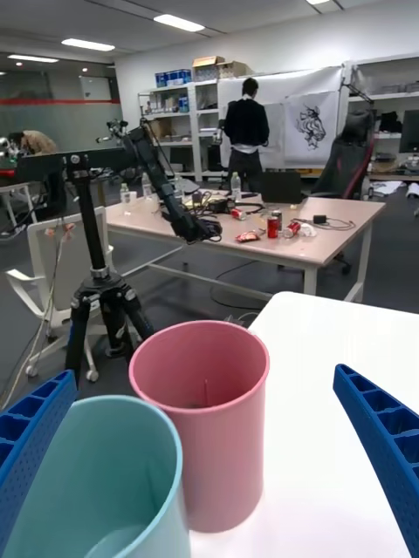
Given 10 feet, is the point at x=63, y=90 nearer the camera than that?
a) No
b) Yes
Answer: a
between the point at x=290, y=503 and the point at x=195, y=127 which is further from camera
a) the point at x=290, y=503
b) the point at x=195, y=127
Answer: b
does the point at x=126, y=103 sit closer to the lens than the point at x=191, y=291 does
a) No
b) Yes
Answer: a
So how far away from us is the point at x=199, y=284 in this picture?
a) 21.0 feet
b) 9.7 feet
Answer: b
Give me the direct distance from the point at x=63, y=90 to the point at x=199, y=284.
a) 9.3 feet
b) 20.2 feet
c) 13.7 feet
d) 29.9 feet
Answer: b
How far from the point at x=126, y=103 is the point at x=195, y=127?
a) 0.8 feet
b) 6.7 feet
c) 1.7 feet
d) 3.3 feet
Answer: b
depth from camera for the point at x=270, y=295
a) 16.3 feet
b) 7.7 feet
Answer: b
